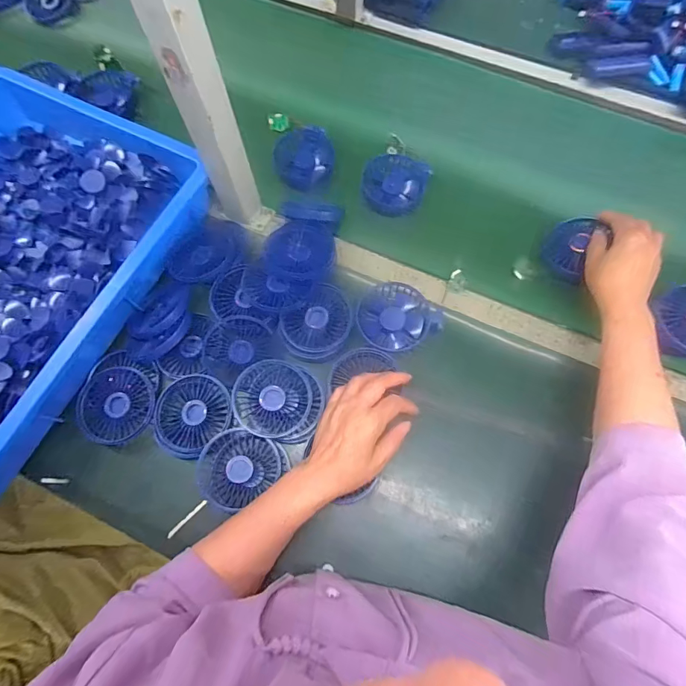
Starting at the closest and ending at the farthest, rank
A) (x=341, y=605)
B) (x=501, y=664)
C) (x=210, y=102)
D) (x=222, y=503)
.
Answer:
(x=501, y=664) → (x=341, y=605) → (x=210, y=102) → (x=222, y=503)

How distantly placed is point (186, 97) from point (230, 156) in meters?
0.079

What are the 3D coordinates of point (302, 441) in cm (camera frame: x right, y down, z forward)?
(-4.7, 11.2, 48.8)

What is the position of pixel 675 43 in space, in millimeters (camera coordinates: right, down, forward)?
(490, -441, 628)

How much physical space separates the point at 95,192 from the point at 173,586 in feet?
1.574

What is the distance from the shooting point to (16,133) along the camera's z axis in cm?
60.0

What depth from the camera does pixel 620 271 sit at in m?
0.467

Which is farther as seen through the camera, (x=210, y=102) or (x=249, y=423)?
(x=249, y=423)

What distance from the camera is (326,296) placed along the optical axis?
0.525 m

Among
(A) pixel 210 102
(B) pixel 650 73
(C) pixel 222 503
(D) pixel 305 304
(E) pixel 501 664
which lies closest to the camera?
(E) pixel 501 664

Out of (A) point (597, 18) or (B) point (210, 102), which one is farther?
(A) point (597, 18)

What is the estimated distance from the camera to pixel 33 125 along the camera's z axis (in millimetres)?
602

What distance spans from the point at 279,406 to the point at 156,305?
195 millimetres

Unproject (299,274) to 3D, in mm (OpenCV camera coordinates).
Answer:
(-54, -85, 525)

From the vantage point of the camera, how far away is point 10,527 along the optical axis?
96.6cm

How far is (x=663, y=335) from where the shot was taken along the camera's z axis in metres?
0.517

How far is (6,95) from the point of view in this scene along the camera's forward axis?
1.908 feet

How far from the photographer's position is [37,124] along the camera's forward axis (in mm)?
604

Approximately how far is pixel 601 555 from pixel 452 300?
31.2 centimetres

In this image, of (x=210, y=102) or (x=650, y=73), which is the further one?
(x=650, y=73)

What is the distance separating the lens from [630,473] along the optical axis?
1.213ft

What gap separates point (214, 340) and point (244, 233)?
0.457 ft

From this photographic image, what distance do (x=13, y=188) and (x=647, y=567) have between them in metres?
0.834
